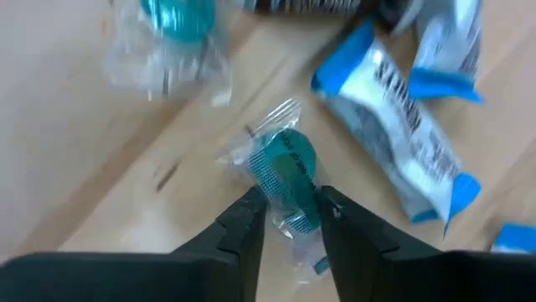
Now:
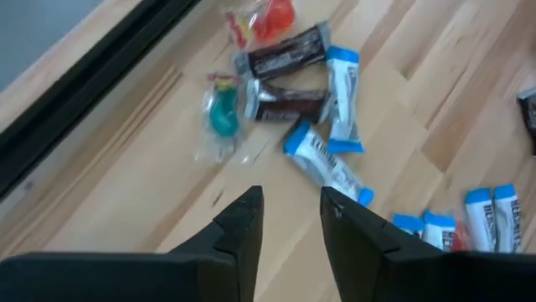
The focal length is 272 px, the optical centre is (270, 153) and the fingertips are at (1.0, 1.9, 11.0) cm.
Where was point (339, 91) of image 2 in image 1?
out of view
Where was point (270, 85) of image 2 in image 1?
out of view
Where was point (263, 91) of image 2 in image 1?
out of view
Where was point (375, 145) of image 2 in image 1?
[500, 88]
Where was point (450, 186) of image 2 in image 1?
out of view
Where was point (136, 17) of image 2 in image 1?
out of view
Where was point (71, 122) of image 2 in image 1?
out of view
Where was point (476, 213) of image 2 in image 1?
out of view
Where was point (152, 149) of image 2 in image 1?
out of view
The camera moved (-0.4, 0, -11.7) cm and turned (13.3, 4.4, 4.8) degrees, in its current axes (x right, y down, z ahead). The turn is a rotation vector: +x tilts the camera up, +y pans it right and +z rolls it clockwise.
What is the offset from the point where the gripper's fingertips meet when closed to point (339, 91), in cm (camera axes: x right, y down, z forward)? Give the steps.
Match in image 1: out of view, so can't triangulate
Depth ≈ 22.1 cm
Right of the camera = (x − centre x) × depth ÷ focal length = (339 − 270) × 22.1 ÷ 272 = 5.6 cm
Down from the camera = (y − centre y) × depth ÷ focal length = (91 − 153) × 22.1 ÷ 272 = -5.0 cm
Offset = (right, down, depth) − fingertips = (5.6, -5.0, 22.1) − (1.0, 1.9, 11.0) = (4.6, -6.9, 11.1) cm
Between the fingers? no
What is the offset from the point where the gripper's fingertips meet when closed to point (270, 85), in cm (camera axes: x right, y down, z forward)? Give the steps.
Match in image 1: out of view, so can't triangulate
Depth ≈ 21.2 cm
Right of the camera = (x − centre x) × depth ÷ focal length = (270 − 270) × 21.2 ÷ 272 = 0.0 cm
Down from the camera = (y − centre y) × depth ÷ focal length = (85 − 153) × 21.2 ÷ 272 = -5.3 cm
Offset = (right, down, depth) − fingertips = (0.0, -5.3, 21.2) − (1.0, 1.9, 11.0) = (-1.0, -7.2, 10.2) cm
Between the fingers? no
